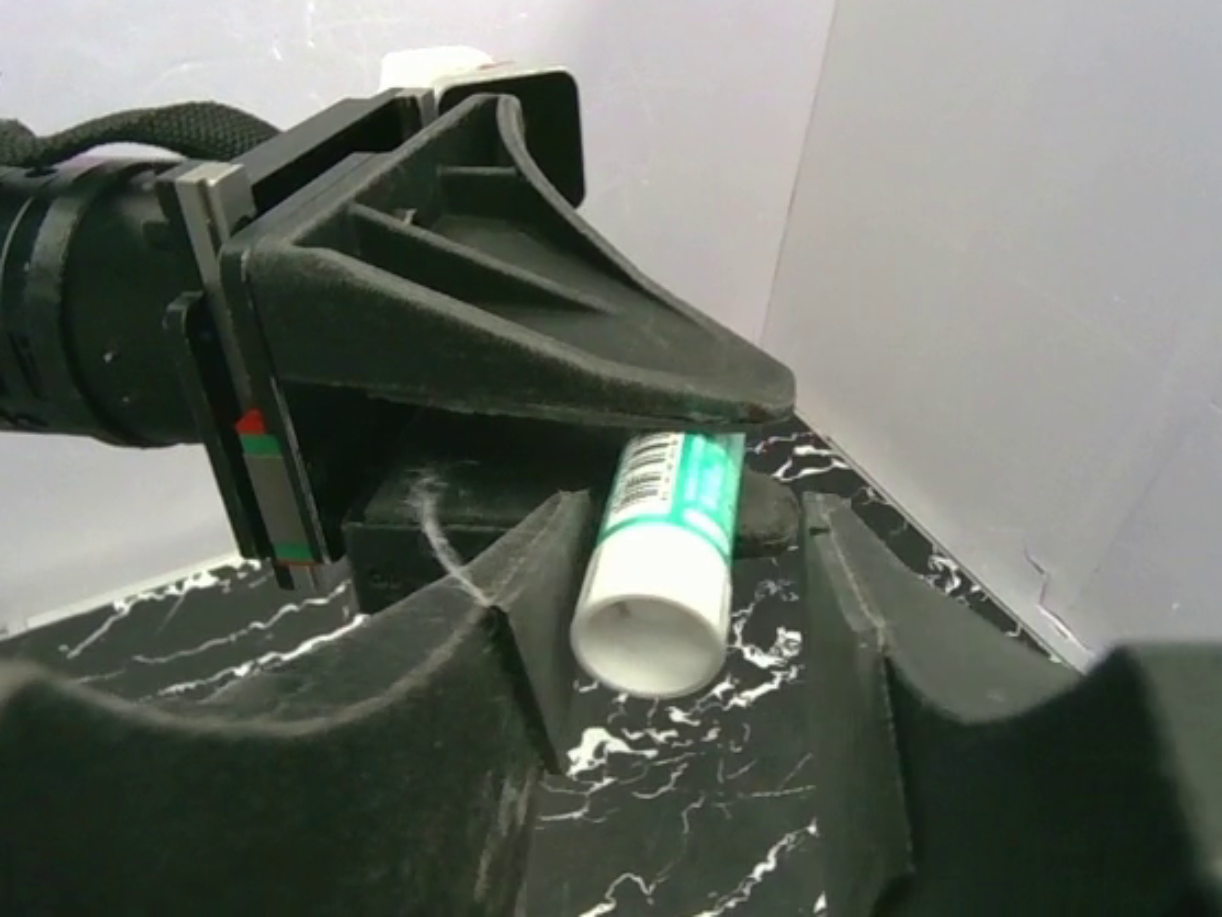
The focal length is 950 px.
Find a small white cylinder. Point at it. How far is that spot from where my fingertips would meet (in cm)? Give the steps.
Where the fingertips would meet: pixel (688, 513), depth ≈ 14.9 cm
Small white cylinder: pixel (650, 626), depth ≈ 12.0 cm
Ahead = object depth − fingertip depth = 12.0 − 14.9 = -2.9 cm
Right of the fingertips ≈ -0.3 cm
Down from the fingertips ≈ 1.1 cm
Distance = √(ahead² + right² + down²) = √((-2.9)² + (-0.3)² + 1.1²) = 3.1 cm
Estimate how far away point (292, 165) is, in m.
0.167
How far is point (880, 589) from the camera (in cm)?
10.0
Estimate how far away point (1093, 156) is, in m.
0.650
